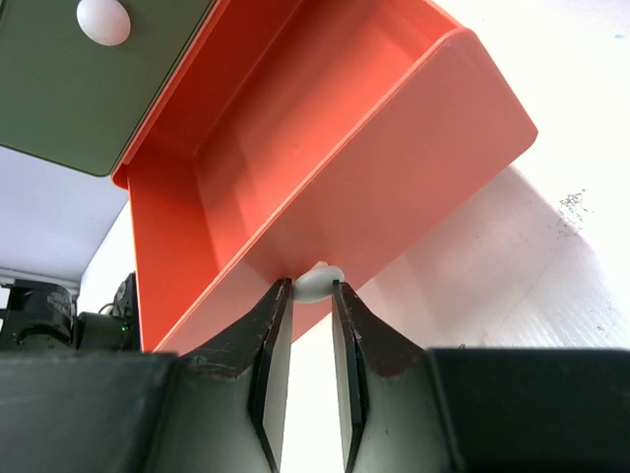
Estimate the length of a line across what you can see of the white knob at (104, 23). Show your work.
True size: about 2.1 cm
Endpoints: (79, 23), (130, 23)
Apparent size = 130 - 79 = 51 px
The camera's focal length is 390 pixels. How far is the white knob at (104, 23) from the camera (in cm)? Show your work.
Distance = focal length * true size / apparent size = 390 * 2.1 / 51 = 16.1 cm
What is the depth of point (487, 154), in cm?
12.8
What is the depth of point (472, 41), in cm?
9.3
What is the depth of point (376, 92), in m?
0.197
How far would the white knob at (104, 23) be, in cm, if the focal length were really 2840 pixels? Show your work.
Distance = focal length * true size / apparent size = 2840 * 2.1 / 51 = 116.9 cm
